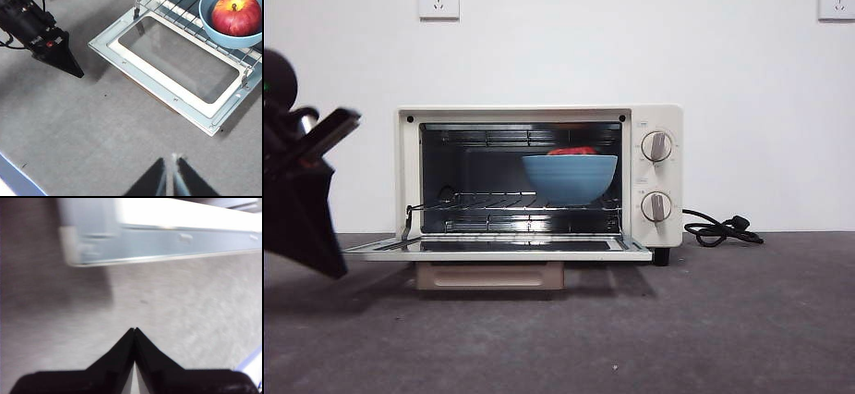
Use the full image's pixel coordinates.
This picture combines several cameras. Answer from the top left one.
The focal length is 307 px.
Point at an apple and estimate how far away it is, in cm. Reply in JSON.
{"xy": [236, 14], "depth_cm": 44.8}
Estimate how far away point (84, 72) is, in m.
0.593
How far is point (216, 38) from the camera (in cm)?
46.4
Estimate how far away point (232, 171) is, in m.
0.485
